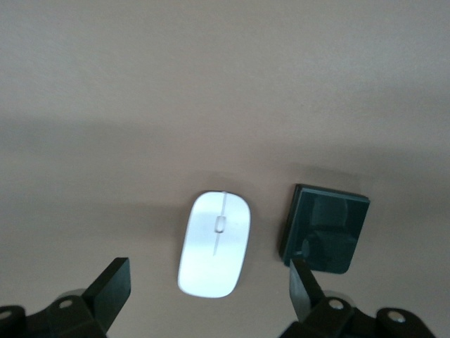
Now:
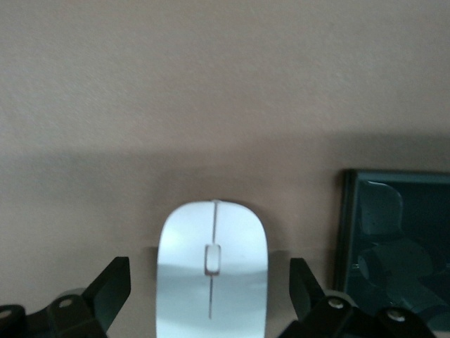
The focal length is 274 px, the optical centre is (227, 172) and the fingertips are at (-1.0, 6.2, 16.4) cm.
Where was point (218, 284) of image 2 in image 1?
[221, 238]
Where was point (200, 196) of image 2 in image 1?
[215, 188]
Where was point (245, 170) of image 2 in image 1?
[242, 176]
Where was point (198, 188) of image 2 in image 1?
[214, 183]
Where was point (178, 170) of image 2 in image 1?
[205, 171]
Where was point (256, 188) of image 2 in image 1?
[247, 187]
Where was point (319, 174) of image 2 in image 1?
[282, 184]
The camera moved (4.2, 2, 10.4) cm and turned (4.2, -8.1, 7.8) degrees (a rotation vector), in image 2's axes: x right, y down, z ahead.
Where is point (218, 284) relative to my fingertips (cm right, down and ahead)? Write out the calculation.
Same point in image 1: (221, 238)
Lens distortion: small
With the camera's turn undone = (221, 238) rotated by (-4.2, 8.1, -7.8) degrees = (271, 258)
Parallax in x = 271 - 218 = 53 px
Pixels from centre = 271 - 227 = 44 px
Depth = (focal length · move right - pixels from centre · move ahead) / parallax = (274 · 4.2 - 44 · 10.4) / 53 = (1150.8 - 457.6) / 53 = 693.2 / 53 = 13.1 cm
Right of the camera = (x - centre x) · depth / focal length = (218 - 227) · 13.1 / 274 = -0.4 cm
Down from the camera = (y - centre y) · depth / focal length = (284 - 172) · 13.1 / 274 = 5.4 cm
Offset = (right, down, depth) - fingertips = (-0.4, 5.4, 13.1) - (-1.0, 6.2, 16.4) = (0.6, -0.8, -3.3) cm
If I closed now, would that point be between the fingertips? maybe
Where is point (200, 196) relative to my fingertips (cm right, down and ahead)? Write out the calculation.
Same point in image 1: (215, 188)
Lens distortion: small
With the camera's turn undone = (215, 188) rotated by (-4.2, 8.1, -7.8) degrees = (257, 207)
Parallax in x = 257 - 200 = 57 px
Pixels from centre = 257 - 227 = 30 px
Depth = (focal length · move right - pixels from centre · move ahead) / parallax = (274 · 4.2 - 30 · 10.4) / 57 = (1150.8 - 312) / 57 = 838.8 / 57 = 14.7 cm
Right of the camera = (x - centre x) · depth / focal length = (200 - 227) · 14.7 / 274 = -1.4 cm
Down from the camera = (y - centre y) · depth / focal length = (196 - 172) · 14.7 / 274 = 1.3 cm
Offset = (right, down, depth) - fingertips = (-1.4, 1.3, 14.7) - (-1.0, 6.2, 16.4) = (-0.4, -4.9, -1.7) cm
If I closed now, would that point be between the fingertips? no
